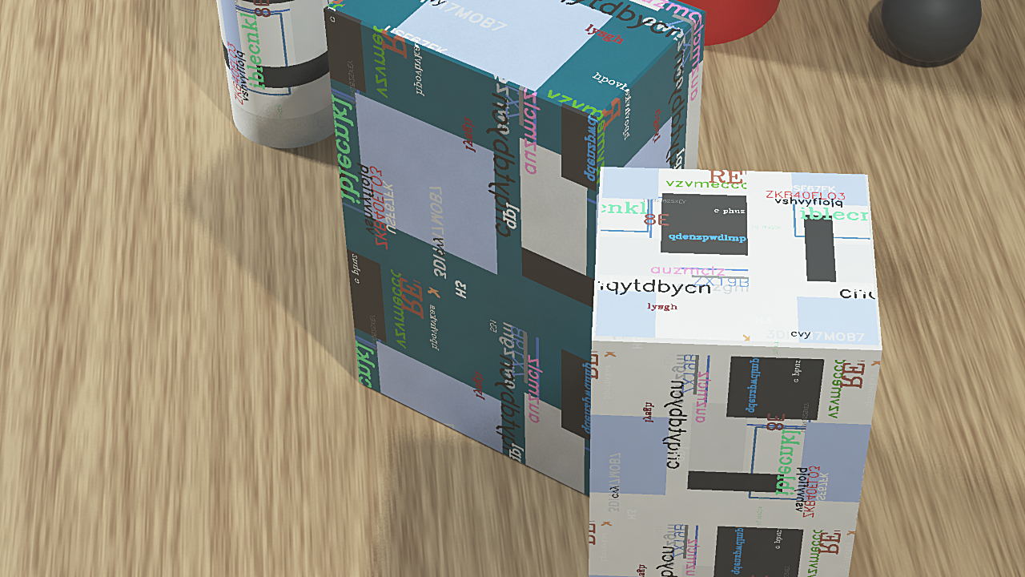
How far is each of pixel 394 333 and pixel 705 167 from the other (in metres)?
0.171

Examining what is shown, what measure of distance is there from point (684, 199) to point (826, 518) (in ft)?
0.287

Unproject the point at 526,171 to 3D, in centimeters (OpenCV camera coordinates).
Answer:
(0.4, -3.4, 63.0)

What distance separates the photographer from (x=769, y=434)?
0.517 m

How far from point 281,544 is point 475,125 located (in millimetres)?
163

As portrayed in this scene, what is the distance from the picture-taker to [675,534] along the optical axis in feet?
1.789

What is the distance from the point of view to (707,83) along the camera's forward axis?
2.849ft

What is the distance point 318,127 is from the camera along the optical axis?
84.2 centimetres

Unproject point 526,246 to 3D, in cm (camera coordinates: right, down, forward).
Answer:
(0.4, -1.3, 65.2)

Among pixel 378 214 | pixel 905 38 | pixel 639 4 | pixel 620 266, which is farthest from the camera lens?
pixel 905 38

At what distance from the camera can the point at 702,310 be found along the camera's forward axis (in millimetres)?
503

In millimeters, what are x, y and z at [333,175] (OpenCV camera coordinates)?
(-69, -44, 832)

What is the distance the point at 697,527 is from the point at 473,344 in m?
0.172

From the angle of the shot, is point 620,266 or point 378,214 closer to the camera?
point 620,266

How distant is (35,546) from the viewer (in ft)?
2.307

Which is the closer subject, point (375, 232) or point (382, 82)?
point (382, 82)

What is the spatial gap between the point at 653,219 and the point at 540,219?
0.117m

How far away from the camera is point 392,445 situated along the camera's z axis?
732mm

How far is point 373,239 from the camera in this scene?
69.5 centimetres

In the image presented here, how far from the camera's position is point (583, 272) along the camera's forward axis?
2.111 ft

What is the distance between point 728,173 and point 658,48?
9.4cm

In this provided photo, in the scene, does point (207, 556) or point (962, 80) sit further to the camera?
point (962, 80)

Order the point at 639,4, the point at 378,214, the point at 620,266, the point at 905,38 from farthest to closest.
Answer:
the point at 905,38, the point at 378,214, the point at 639,4, the point at 620,266
